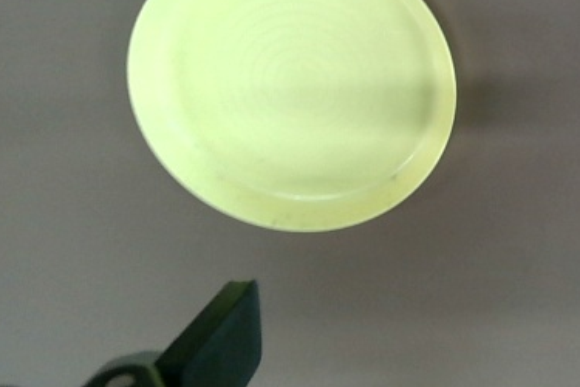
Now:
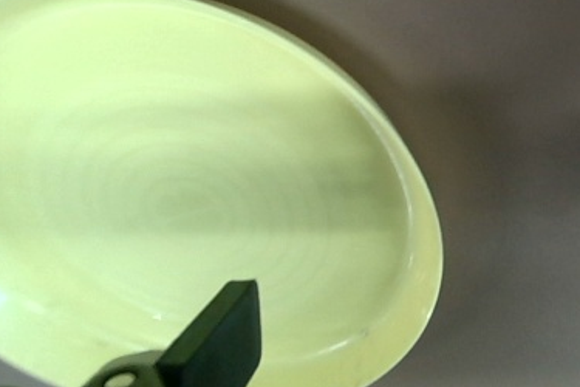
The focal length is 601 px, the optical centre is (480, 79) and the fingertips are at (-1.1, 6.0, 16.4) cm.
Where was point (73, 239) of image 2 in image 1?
[223, 98]
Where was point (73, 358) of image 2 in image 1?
[202, 182]
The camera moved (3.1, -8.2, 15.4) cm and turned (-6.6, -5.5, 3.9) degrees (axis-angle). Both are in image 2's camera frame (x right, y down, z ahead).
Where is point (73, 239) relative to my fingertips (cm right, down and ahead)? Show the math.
Same point in image 1: (223, 98)
Lens distortion: small
With the camera's turn undone = (223, 98) rotated by (6.6, 5.5, -3.9) degrees = (288, 44)
Parallax in x = 288 - 73 = 215 px
Pixels from centre = 288 - 480 = -192 px
Depth = (focal length * move right - pixels from centre * move ahead) / parallax = (601 * 3.1 - (-192) * 15.4) / 215 = (1863.1 - (-2956.8)) / 215 = 4819.9 / 215 = 22.4 cm
Right of the camera ≈ -15.4 cm
Down from the camera ≈ 6.0 cm
From the fingertips = (right, down, depth) - fingertips = (-15.4, 6.0, 22.4) - (-1.1, 6.0, 16.4) = (-14.3, 0.0, 6.0) cm
Between the fingers? no
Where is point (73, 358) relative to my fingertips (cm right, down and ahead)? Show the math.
Same point in image 1: (202, 182)
Lens distortion: small
With the camera's turn undone = (202, 182) rotated by (6.6, 5.5, -3.9) degrees = (277, 125)
Parallax in y = 125 - 358 = -233 px
Pixels from centre = 125 - 79 = 46 px
Depth = (focal length * move down - pixels from centre * move ahead) / parallax = (601 * (-8.2) - 46 * 15.4) / (-233) = (-4928.2 - 708.4) / (-233) = -5636.6 / (-233) = 24.2 cm
Right of the camera ≈ -16.6 cm
Down from the camera ≈ 11.4 cm
From the fingertips = (right, down, depth) - fingertips = (-16.6, 11.4, 24.2) - (-1.1, 6.0, 16.4) = (-15.5, 5.4, 7.8) cm
Between the fingers? no
